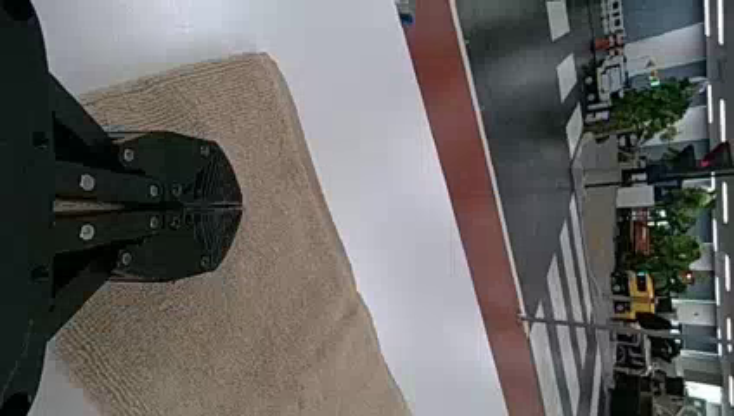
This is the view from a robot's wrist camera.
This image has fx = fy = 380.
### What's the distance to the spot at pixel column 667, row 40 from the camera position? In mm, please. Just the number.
11437

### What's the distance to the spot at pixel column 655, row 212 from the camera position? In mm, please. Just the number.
10977

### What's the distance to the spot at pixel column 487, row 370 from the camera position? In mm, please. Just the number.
547

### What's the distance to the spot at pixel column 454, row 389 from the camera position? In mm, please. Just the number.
465

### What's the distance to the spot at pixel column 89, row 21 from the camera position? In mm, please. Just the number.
188

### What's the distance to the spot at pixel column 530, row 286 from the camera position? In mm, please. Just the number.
3711

